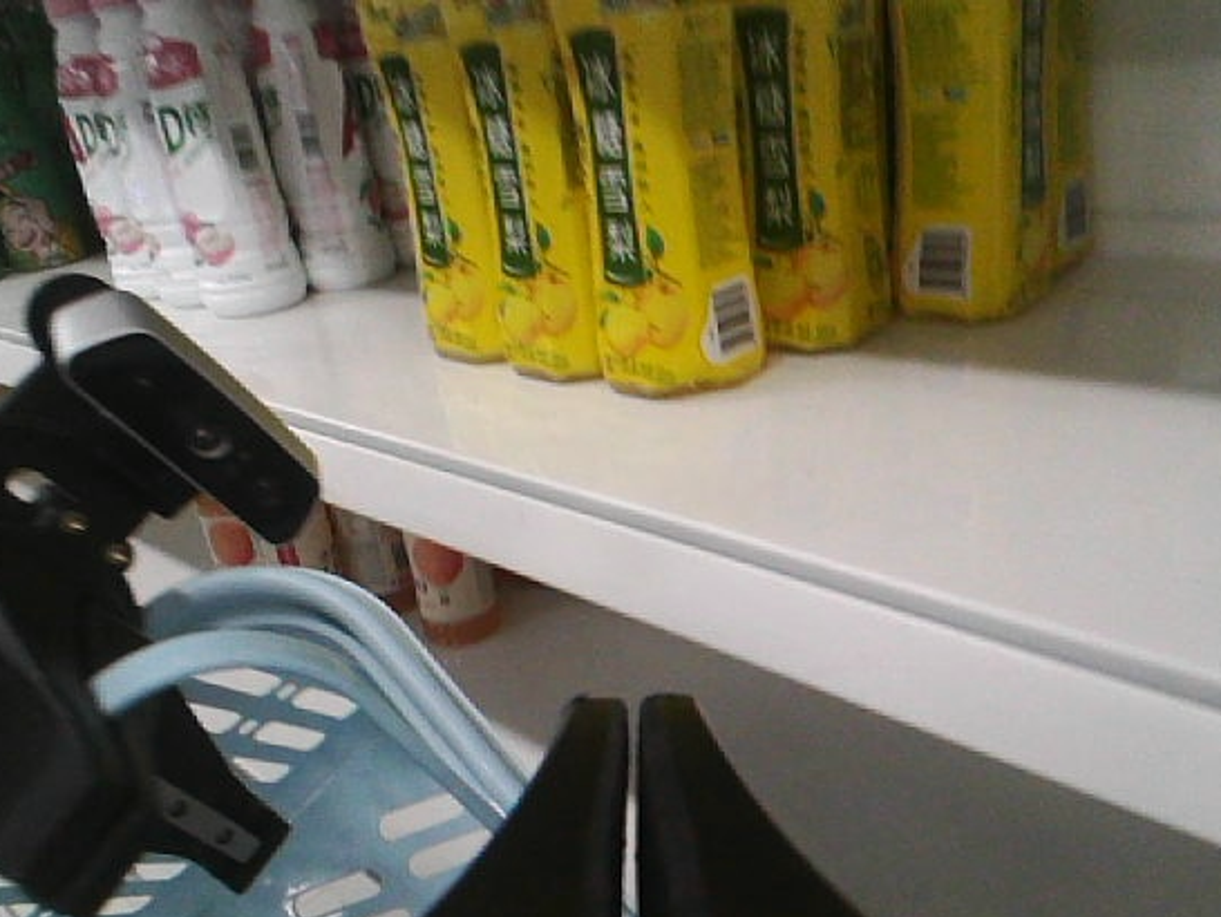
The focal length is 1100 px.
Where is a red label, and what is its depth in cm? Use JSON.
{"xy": [173, 61], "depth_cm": 63.3}
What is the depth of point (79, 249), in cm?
100.9
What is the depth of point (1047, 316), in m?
0.497
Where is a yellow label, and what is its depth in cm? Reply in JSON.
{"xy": [408, 39], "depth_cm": 46.9}
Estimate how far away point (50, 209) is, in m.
0.982
